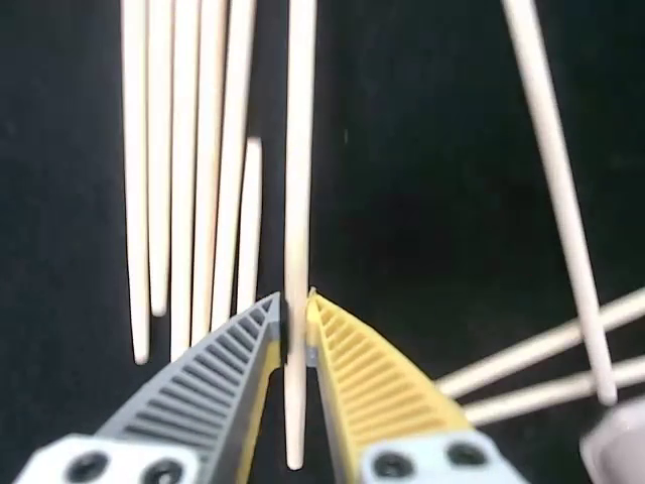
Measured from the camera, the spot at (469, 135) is 12.8 centimetres away.
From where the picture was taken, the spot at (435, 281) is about 14.6 centimetres away.
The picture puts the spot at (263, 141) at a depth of 12.9 centimetres.
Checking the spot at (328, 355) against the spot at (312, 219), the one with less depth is the spot at (328, 355).
